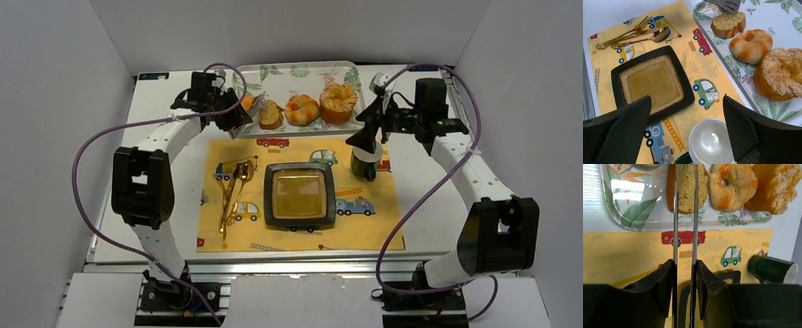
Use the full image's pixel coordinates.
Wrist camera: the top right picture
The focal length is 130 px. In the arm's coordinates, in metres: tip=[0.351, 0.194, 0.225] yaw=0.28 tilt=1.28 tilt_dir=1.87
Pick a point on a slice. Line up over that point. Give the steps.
Slice: at (728, 23)
Where the gripper would land: (695, 121)
Gap right in the picture ≈ 0.104 m
Gap up in the picture ≈ 0.279 m
Picture right, in the arm's axes = (cos(yaw), sin(yaw)) = (cos(0.28), sin(0.28)) = (0.961, 0.276)
Picture up, in the arm's axes = (-sin(yaw), cos(yaw)) = (-0.276, 0.961)
Move = gap right · picture right + gap up · picture up = 0.104 · (0.961, 0.276) + 0.279 · (-0.276, 0.961) = (0.023, 0.297) m
Target = tip + move = (0.351, 0.194) + (0.023, 0.297) = (0.374, 0.491) m
Length of the move = √(0.023² + 0.297²) = 0.298 m
Lined up before moving (within 0.02 m)? 0.298 ≥ 0.02, so no
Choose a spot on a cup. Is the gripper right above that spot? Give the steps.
Cup: at (711, 141)
Where the gripper would land: (695, 121)
Gap right in the picture ≈ 0.039 m
Gap up in the picture ≈ -0.049 m
Picture right, in the arm's axes = (cos(yaw), sin(yaw)) = (cos(0.28), sin(0.28)) = (0.961, 0.276)
Picture up, in the arm's axes = (-sin(yaw), cos(yaw)) = (-0.276, 0.961)
Move = gap right · picture right + gap up · picture up = 0.039 · (0.961, 0.276) + (-0.049) · (-0.276, 0.961) = (0.051, -0.036) m
Target = tip + move = (0.351, 0.194) + (0.051, -0.036) = (0.402, 0.158) m
Length of the move = √(0.051² + (-0.036)²) = 0.062 m
Lined up (within 0.02 m)? 0.062 ≥ 0.02, so no
